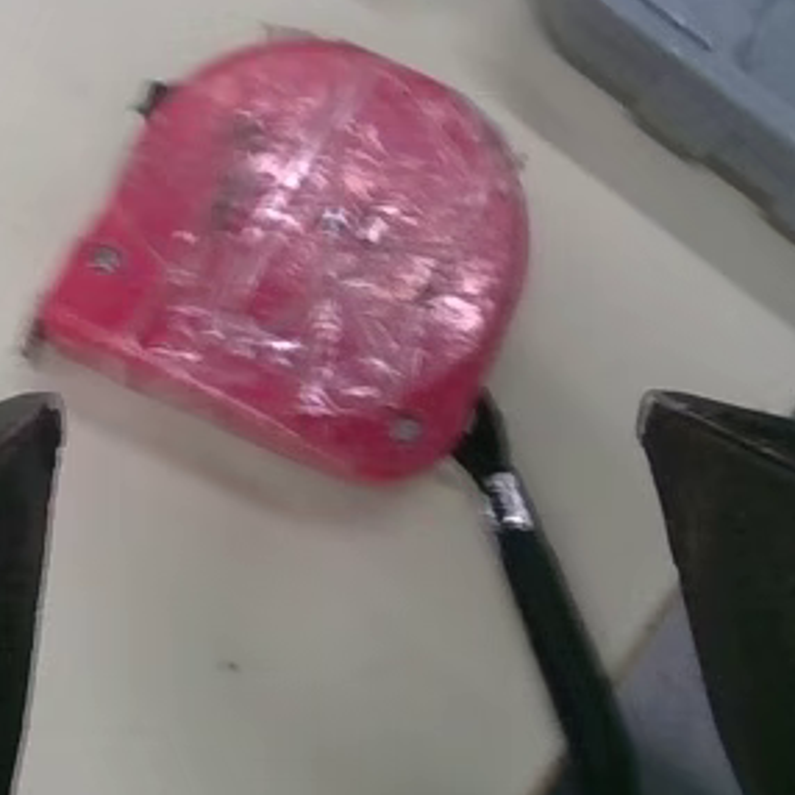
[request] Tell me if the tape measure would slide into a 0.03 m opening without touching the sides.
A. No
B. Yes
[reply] A
